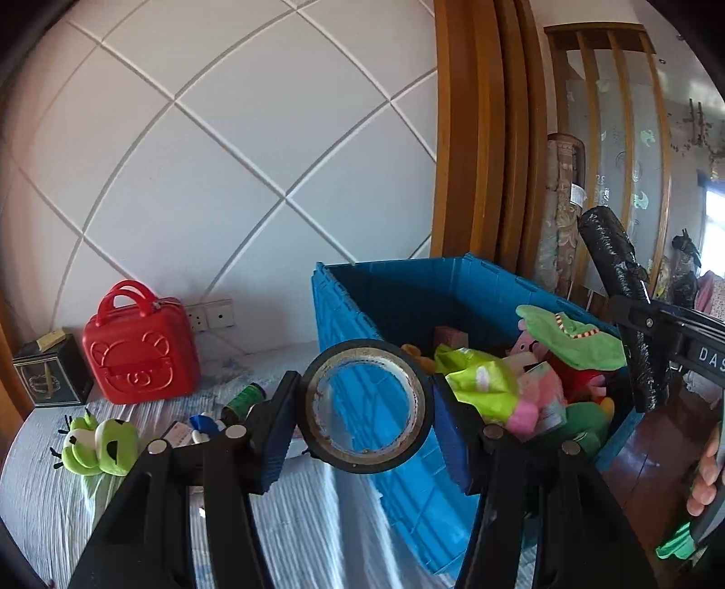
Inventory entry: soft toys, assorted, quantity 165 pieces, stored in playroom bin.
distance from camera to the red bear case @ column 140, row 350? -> 439mm.
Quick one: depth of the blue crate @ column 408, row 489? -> 229mm.
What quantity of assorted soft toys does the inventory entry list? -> The entry lists 165 pieces.
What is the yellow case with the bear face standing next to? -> The bear-face case is red, not yellow; it's beside a small black box.
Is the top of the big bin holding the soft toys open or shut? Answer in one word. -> Open
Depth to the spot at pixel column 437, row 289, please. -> 669mm.
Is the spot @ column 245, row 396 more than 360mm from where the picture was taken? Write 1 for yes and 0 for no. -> 1
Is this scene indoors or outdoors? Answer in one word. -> Indoors
